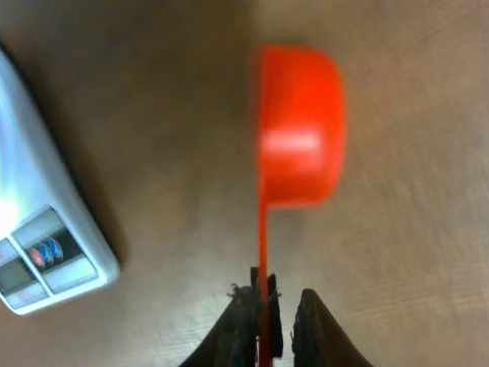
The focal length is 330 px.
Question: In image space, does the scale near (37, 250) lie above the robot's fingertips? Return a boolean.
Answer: True

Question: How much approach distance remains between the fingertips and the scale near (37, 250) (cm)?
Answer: 12.5 cm

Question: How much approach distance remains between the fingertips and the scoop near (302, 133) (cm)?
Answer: 5.4 cm

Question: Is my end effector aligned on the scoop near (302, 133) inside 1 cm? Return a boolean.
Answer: False

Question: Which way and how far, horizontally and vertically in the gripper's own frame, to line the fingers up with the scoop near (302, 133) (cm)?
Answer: 0.8 cm right / 3.5 cm up

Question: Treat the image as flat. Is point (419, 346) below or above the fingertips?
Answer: Below

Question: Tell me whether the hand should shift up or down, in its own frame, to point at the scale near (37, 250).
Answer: Down

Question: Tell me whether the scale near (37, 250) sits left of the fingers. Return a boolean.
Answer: True

